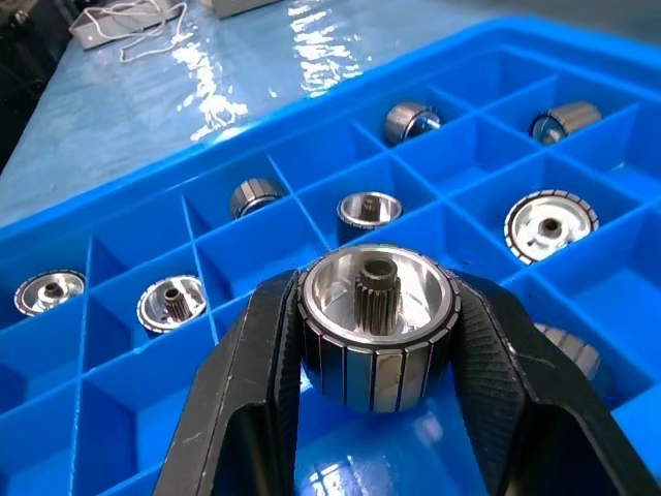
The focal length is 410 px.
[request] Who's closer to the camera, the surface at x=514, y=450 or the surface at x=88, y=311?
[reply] surface at x=514, y=450
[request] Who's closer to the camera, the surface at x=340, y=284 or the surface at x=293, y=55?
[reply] surface at x=340, y=284
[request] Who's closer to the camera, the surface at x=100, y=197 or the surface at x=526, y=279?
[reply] surface at x=526, y=279
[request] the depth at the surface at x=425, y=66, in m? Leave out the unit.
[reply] 0.245
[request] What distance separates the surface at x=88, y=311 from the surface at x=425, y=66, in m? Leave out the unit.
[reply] 0.226
